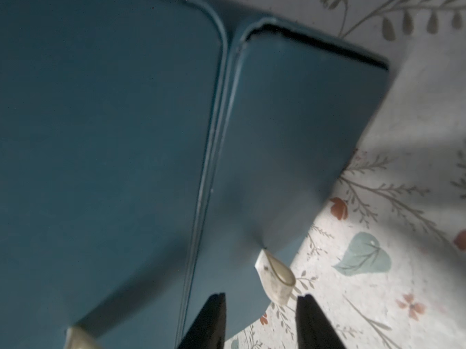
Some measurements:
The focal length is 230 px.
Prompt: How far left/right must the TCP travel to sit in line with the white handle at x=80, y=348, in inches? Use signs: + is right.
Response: -2.1

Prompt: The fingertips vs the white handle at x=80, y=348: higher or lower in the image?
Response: higher

